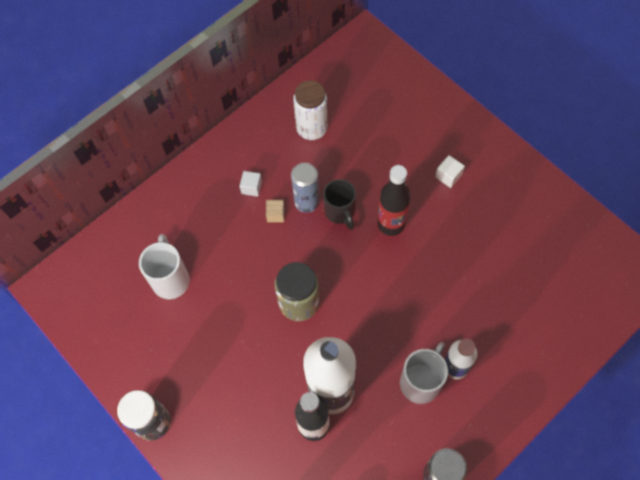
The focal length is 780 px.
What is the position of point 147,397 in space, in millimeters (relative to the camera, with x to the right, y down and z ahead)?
(-310, 283, 1400)

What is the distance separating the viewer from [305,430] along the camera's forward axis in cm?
140.0

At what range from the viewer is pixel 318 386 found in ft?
4.317

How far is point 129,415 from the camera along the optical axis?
4.556ft

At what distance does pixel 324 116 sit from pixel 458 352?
0.598 meters

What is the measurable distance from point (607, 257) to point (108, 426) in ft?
4.873

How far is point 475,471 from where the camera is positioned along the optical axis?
1.471 meters

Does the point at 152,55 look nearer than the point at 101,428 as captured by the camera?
No

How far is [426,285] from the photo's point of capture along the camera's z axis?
5.314 feet

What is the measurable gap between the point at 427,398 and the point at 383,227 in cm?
37.1

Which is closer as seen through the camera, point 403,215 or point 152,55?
point 403,215

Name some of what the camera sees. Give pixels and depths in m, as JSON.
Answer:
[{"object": "bottle", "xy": [331, 372], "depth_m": 1.283}, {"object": "mug", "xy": [423, 375], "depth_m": 1.541}]

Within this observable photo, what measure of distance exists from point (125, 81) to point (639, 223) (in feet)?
5.954

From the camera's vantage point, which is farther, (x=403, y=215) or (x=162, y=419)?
(x=403, y=215)

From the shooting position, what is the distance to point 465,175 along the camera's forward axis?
1718 mm

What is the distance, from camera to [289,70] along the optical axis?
184.0 centimetres

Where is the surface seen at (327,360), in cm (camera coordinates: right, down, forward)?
(1.2, 19.4, 125.4)

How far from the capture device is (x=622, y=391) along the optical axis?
7.542 ft
